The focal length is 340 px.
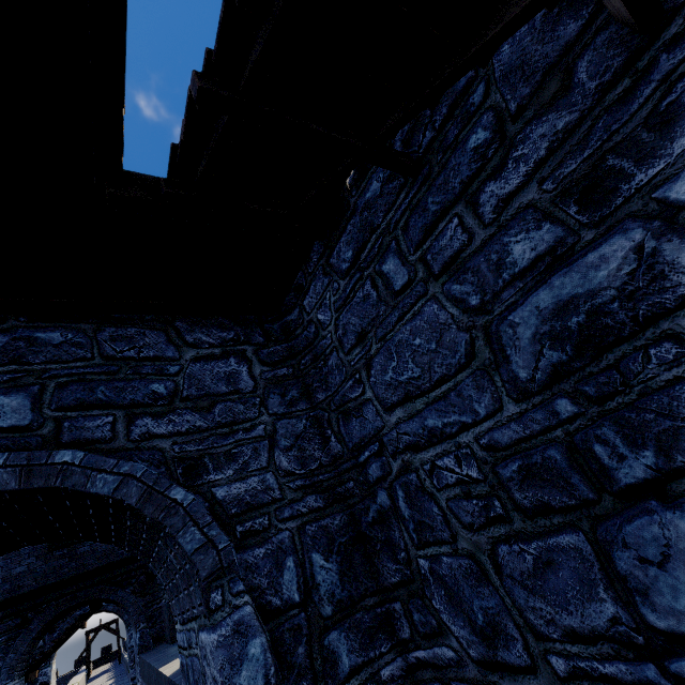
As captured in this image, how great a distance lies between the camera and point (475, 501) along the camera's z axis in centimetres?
254

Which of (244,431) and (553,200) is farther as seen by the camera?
(244,431)

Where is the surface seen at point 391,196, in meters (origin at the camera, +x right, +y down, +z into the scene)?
(0.44, -1.33, 3.11)

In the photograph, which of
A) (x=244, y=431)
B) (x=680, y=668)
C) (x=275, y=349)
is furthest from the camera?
(x=275, y=349)

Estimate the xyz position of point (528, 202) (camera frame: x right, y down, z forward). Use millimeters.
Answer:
(1161, -873, 2141)

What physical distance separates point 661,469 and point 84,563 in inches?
578

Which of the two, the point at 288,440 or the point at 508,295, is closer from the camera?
the point at 508,295

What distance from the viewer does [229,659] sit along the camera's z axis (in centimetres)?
245

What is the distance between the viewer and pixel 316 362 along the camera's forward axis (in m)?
4.27

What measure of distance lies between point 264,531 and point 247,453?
76 cm

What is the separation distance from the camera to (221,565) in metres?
2.85

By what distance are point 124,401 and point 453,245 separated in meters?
3.32

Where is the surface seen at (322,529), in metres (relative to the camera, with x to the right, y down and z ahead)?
(-0.20, 1.91, 3.49)

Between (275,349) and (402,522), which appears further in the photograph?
(275,349)

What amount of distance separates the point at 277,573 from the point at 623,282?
3.41m

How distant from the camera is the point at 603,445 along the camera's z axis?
1.88 meters

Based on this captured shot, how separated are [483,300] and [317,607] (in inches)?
119

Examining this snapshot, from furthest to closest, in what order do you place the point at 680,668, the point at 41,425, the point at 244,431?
the point at 244,431 → the point at 41,425 → the point at 680,668

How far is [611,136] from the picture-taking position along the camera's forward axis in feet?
5.87

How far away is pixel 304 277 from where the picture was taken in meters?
4.44

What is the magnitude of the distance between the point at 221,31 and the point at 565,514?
3305 mm

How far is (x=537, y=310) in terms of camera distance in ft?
6.97

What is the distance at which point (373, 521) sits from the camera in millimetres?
3461
